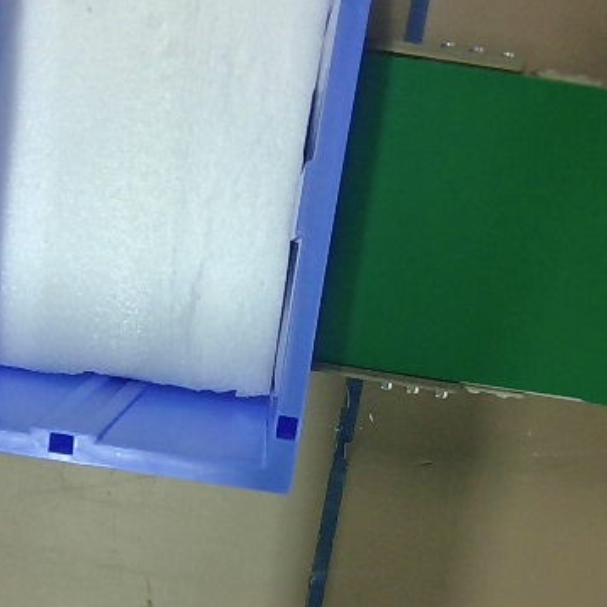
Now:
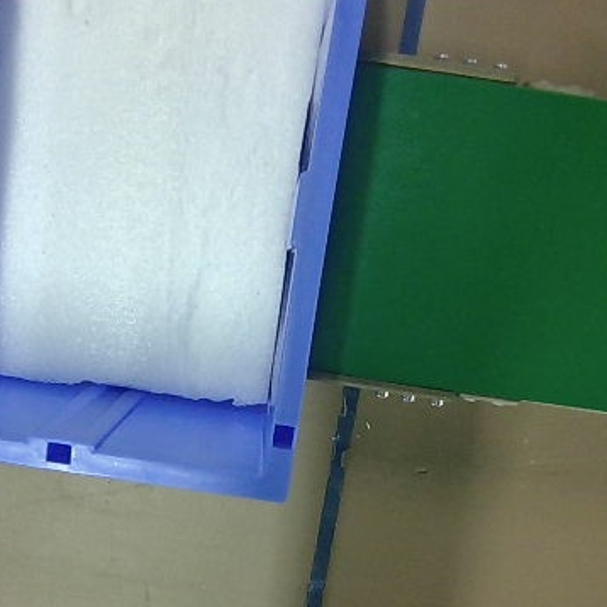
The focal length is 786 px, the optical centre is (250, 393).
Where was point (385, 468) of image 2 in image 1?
[388, 460]
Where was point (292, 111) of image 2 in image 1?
[296, 99]
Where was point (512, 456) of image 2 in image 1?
[516, 449]
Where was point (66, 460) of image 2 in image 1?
[69, 450]
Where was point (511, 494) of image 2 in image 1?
[514, 486]
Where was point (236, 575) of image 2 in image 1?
[238, 567]
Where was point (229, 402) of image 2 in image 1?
[232, 393]
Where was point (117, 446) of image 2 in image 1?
[120, 437]
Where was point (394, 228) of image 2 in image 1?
[398, 218]
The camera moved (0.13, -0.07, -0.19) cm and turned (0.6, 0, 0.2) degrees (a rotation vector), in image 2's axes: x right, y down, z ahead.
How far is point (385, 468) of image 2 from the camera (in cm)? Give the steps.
Match in image 1: (388, 460)
Lens distortion: small
Without the rotation = (388, 460) rotated by (-0.6, 0, -0.2) degrees = (388, 468)
Parallax in x = 388 - 385 = 3 px, too small to triangulate
Depth by eye ~ 47.8 cm
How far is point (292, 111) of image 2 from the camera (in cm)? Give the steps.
Match in image 1: (296, 99)
Lens distortion: small
Without the rotation = (296, 99) rotated by (-0.6, 0, -0.2) degrees = (295, 108)
Parallax in x = 295 - 292 = 3 px, too small to triangulate
Depth by eye ~ 41.1 cm
